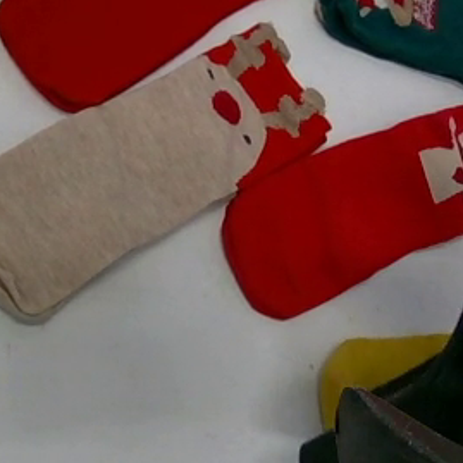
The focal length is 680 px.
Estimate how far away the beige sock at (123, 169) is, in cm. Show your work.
Real span ≈ 7.7 cm
Edges: (86, 110), (164, 233)
Span in pixels = √((164 − 86)² + (233 − 110)²) = 146 px
Depth = focal length × real span / span in pixels = 680 × 7.7 / 146 = 35.9 cm
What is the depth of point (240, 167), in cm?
38.3
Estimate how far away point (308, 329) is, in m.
0.40
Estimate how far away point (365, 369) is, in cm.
40.9
